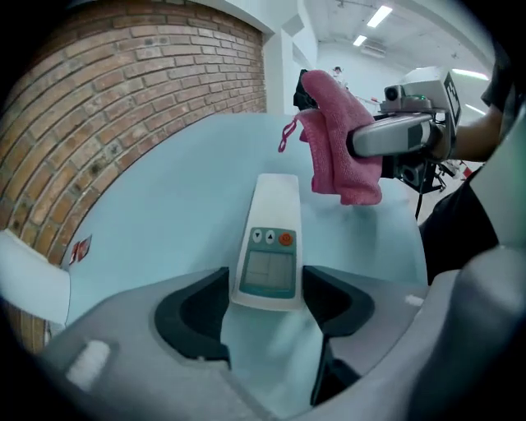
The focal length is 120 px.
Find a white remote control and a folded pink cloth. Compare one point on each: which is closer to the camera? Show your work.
White remote control: at (269, 247), depth: about 11.6 cm
Folded pink cloth: at (333, 152), depth: about 9.2 cm
Compare the depths: 9.2 < 11.6
Answer: folded pink cloth
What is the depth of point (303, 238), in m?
0.128
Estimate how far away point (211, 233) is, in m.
0.139
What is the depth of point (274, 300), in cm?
7.5
